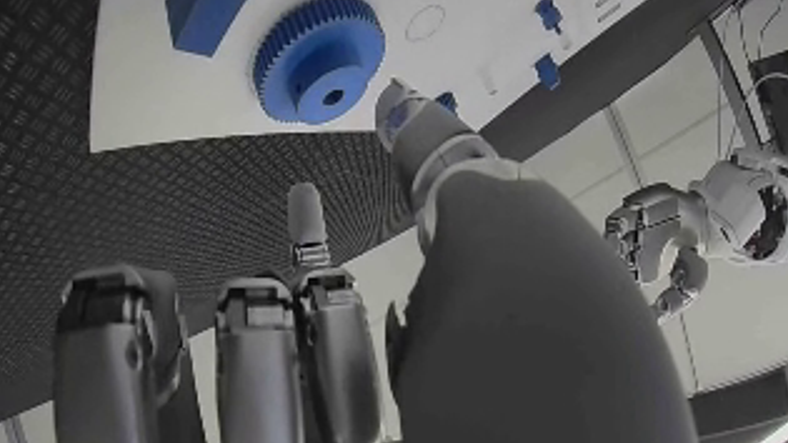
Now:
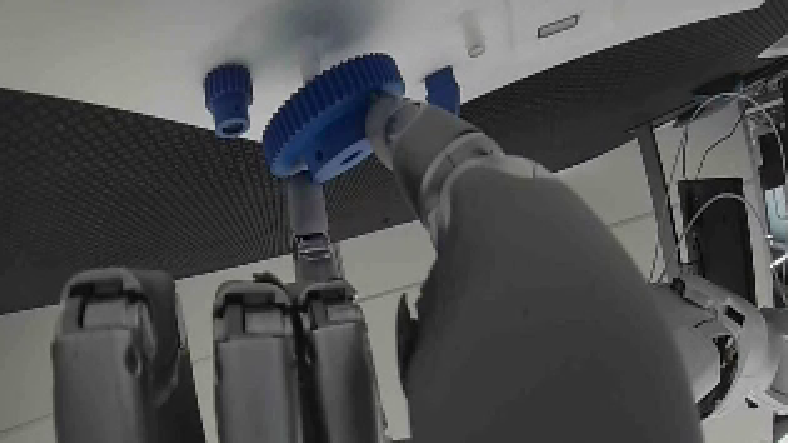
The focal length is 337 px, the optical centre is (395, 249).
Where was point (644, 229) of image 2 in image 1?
[725, 119]
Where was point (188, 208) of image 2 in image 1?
[370, 196]
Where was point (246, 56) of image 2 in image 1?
[452, 85]
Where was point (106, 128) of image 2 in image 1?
[360, 145]
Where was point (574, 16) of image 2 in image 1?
[617, 2]
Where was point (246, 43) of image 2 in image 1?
[455, 79]
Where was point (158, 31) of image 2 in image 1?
[420, 84]
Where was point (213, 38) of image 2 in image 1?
[441, 81]
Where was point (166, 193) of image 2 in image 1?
[364, 186]
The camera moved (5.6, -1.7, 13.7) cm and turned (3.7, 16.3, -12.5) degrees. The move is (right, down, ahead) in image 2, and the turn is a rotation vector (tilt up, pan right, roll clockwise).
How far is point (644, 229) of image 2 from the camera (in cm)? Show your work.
Match in image 1: (725, 119)
Lens distortion: too large to triangulate
Depth by eye ≈ 114.4 cm
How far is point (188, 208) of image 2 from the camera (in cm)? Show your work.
Match in image 1: (370, 196)
Lens distortion: too large to triangulate
Depth by eye ≈ 30.0 cm
